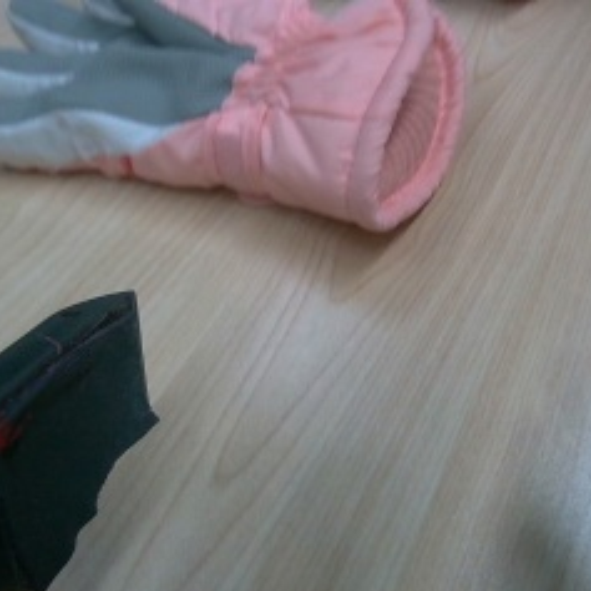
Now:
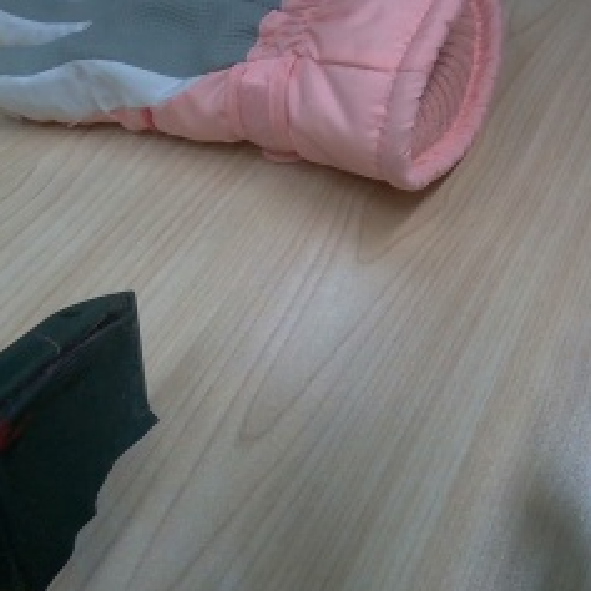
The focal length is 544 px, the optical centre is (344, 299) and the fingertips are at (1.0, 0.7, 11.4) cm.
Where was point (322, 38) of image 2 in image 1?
[293, 88]
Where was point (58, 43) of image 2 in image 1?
[41, 94]
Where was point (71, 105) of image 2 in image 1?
[52, 154]
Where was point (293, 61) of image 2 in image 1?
[264, 110]
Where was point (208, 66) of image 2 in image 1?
[185, 115]
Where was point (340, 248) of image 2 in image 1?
[313, 288]
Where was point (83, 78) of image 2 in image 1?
[65, 127]
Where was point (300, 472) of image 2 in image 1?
[274, 510]
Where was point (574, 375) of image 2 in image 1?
[541, 407]
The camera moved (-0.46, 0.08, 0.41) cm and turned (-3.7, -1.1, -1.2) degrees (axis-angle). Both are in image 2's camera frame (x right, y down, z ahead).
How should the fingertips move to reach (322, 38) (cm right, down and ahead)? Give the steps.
In image 1: (293, 88)
Lens distortion: small
Corrected for the turn = (293, 88) rotated by (3.7, 1.1, 1.2) degrees = (307, 46)
Shift in x = 307 - 322 = -15 px
Pixels from centre = 307 - 344 = -37 px
Depth = (focal length × move right - pixels from centre × move ahead) / shift = (544 × (-0.46) - (-37) × 0.41) / (-15) = (-250.24 - (-15.17)) / (-15) = -235.07 / (-15) = 15.7 cm
Right of the camera = (x - centre x) × depth / focal length = (322 - 344) × 15.7 / 544 = -0.6 cm
Down from the camera = (y - centre y) × depth / focal length = (38 - 299) × 15.7 / 544 = -7.5 cm
Offset = (right, down, depth) - fingertips = (-0.6, -7.5, 15.7) - (1.0, 0.7, 11.4) = (-1.6, -8.2, 4.3) cm
Between the fingers? no
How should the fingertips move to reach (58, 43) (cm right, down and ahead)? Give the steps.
In image 1: (41, 94)
Lens distortion: small
Corrected for the turn = (41, 94) rotated by (3.7, 1.1, 1.2) degrees = (51, 49)
Shift in x = 51 - 58 = -7 px, too small to triangulate
Depth by eye ≈ 20.1 cm
Right of the camera ≈ -10.7 cm
Down from the camera ≈ -9.6 cm
Offset = (right, down, depth) - fingertips = (-10.7, -9.6, 20.1) - (1.0, 0.7, 11.4) = (-11.7, -10.3, 8.7) cm
Between the fingers? no
